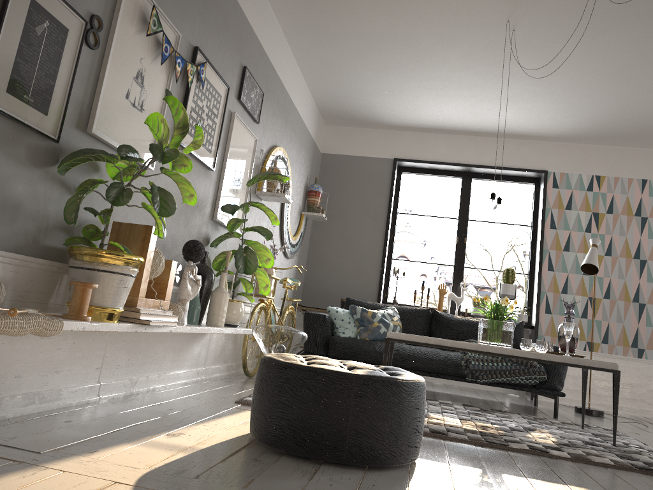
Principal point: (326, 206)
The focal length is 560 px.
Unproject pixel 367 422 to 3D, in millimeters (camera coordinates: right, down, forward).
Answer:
(151, 792, 2074)

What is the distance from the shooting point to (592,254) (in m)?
5.51

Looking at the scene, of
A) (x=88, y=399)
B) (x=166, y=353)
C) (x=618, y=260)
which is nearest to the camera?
(x=88, y=399)

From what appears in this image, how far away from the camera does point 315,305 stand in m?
6.83

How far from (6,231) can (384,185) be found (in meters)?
5.35

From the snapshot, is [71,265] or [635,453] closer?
[71,265]

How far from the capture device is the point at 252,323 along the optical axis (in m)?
5.08

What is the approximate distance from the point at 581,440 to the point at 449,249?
34474mm

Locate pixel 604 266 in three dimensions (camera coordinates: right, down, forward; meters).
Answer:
(3.16, 0.68, 6.40)

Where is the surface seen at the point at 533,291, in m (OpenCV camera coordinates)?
(2.44, 1.00, 6.65)

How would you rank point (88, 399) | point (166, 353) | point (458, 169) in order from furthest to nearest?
point (458, 169) > point (166, 353) > point (88, 399)

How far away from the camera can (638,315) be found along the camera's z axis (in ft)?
20.4

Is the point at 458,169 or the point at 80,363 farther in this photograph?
the point at 458,169

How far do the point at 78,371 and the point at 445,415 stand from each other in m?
2.35

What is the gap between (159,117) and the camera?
250 centimetres

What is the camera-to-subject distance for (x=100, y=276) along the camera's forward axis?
7.20ft

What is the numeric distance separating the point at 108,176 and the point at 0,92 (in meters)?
0.76

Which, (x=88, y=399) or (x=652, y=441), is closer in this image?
(x=88, y=399)

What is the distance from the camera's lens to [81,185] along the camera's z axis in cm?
240

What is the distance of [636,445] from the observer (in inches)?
138

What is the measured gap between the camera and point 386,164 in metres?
7.09

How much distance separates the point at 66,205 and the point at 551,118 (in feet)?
17.4

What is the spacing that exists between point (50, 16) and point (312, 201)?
4.57 metres
